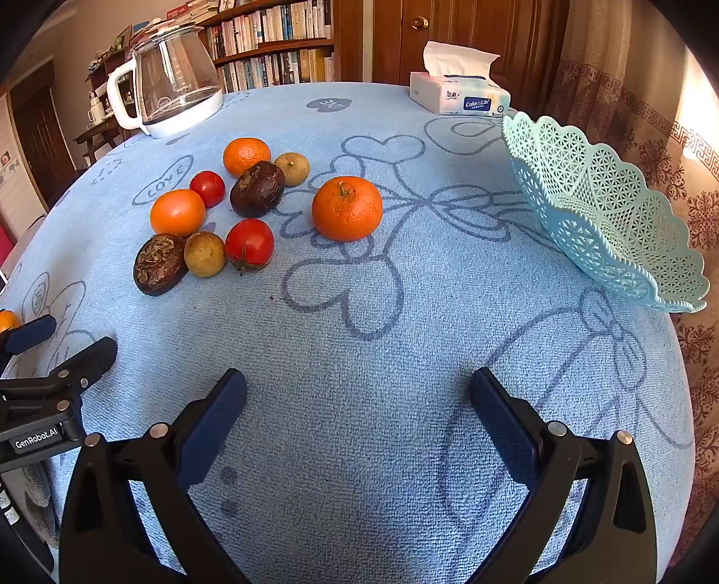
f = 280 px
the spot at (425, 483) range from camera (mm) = 84
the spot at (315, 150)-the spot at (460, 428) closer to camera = spot at (460, 428)
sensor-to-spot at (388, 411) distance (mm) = 102
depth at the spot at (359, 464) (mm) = 90
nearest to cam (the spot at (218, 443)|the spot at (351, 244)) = spot at (218, 443)
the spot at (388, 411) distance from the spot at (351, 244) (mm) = 93
